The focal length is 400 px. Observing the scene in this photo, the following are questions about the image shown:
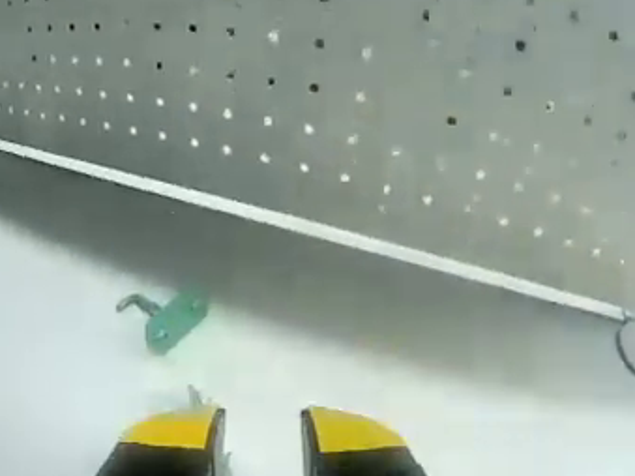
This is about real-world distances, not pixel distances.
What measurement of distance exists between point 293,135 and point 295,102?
0.070ft

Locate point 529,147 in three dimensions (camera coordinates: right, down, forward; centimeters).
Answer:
(12.1, -4.8, 19.6)

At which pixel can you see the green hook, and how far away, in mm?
(167, 317), 178 mm

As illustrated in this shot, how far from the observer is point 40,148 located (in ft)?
0.947

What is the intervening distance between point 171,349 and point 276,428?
0.218 ft

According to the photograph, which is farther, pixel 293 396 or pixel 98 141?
pixel 98 141

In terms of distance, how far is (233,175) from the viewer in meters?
0.256

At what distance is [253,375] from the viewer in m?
0.182

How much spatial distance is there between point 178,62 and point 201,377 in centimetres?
18.2

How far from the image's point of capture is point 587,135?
0.592ft

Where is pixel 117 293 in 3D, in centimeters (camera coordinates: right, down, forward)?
(-11.3, 3.3, 20.4)

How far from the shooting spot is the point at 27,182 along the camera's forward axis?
0.269 metres

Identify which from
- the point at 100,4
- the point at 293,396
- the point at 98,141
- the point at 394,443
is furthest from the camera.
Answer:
the point at 98,141

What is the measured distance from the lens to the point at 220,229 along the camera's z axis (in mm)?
261

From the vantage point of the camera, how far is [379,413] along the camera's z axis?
0.576 feet

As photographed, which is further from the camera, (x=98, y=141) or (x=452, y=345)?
(x=98, y=141)

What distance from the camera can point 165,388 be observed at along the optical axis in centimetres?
16.7

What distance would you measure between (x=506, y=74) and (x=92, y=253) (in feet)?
0.869
